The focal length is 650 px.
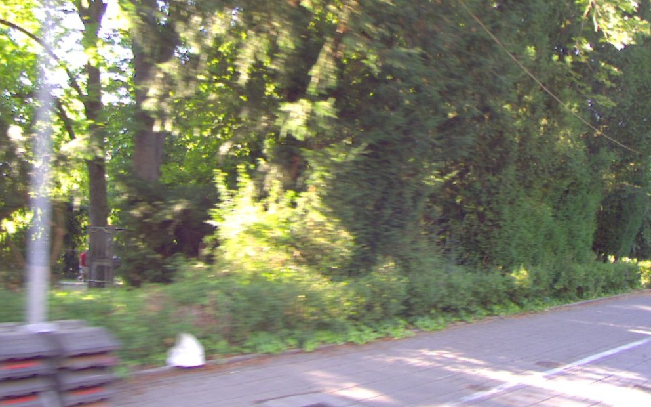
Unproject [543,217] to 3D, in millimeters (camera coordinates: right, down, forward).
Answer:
(4172, 281, 13449)

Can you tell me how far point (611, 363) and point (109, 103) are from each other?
11043 millimetres

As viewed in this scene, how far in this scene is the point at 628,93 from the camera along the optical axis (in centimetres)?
1521

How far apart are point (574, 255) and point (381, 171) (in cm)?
627

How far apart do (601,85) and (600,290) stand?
14.6 feet

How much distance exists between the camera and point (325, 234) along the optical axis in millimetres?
8642

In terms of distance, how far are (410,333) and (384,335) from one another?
44cm

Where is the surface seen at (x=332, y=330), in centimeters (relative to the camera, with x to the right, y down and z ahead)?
(7, 143, 766)

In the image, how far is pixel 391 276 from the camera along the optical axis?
8.48 metres

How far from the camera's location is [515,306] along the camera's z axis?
1151 cm

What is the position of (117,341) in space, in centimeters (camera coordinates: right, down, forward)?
(-197, 125, 590)

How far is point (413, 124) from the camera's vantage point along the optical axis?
8959 millimetres

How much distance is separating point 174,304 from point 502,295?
7091 millimetres

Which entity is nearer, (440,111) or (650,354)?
(650,354)

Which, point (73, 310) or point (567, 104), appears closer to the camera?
point (73, 310)

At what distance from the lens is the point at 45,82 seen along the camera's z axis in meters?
4.29

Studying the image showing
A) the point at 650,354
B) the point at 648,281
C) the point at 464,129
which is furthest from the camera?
the point at 648,281

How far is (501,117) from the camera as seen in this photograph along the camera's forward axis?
1261cm

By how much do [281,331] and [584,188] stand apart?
1015 centimetres

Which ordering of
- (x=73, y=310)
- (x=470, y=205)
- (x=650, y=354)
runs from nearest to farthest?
(x=73, y=310) < (x=650, y=354) < (x=470, y=205)

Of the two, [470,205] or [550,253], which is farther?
[550,253]

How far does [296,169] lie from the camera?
31.8 feet

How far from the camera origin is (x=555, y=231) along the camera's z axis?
14.2 m
